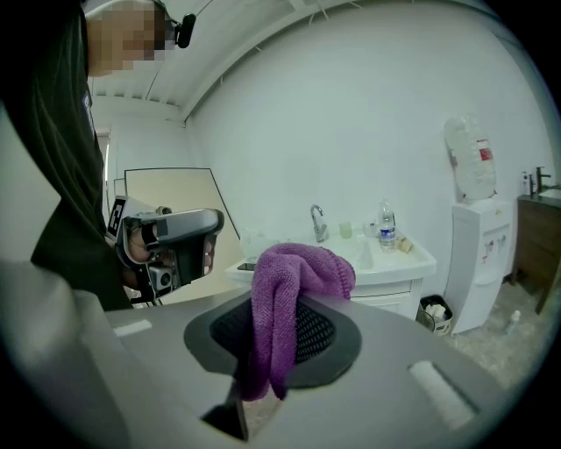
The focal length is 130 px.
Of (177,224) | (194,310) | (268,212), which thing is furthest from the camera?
(268,212)

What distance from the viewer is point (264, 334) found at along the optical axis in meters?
0.07

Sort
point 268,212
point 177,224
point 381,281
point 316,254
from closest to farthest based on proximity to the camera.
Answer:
1. point 316,254
2. point 177,224
3. point 381,281
4. point 268,212

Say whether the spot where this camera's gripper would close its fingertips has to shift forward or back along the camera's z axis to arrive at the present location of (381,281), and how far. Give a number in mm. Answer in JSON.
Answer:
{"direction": "forward", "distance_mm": 260}

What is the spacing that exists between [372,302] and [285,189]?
35.84 inches

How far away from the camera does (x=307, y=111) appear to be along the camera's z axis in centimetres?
80.5

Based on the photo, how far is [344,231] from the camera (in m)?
0.81

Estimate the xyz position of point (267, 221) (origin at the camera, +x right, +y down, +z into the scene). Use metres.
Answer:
(-0.110, -0.004, 1.191)

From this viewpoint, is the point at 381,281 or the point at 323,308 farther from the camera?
the point at 381,281

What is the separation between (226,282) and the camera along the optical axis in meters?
1.13

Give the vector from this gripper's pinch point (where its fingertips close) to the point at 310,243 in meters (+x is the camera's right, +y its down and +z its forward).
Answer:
(0.234, 0.106, 0.846)

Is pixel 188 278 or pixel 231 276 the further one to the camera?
pixel 231 276

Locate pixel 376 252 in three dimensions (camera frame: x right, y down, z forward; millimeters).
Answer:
(462, 145, 543)

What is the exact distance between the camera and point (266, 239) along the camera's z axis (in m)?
0.92

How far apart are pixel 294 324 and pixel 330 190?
915 millimetres

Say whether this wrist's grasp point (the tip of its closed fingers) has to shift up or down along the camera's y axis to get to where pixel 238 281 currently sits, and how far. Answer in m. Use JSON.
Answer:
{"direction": "down", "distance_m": 0.348}

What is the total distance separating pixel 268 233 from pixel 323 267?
1.14 metres

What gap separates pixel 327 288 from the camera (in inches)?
3.68

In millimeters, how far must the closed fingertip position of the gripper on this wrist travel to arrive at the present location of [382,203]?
629

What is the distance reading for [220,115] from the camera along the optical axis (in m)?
1.19

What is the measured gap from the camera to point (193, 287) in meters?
0.91

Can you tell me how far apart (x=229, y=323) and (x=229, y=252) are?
133.1 centimetres

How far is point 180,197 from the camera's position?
1.07 metres

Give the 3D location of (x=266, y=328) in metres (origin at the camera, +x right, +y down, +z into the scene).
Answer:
(-0.009, 0.072, 0.075)

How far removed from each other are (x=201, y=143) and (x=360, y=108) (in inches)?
70.20

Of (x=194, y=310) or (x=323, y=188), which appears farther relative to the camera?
(x=323, y=188)

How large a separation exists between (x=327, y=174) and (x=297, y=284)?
36.26 inches
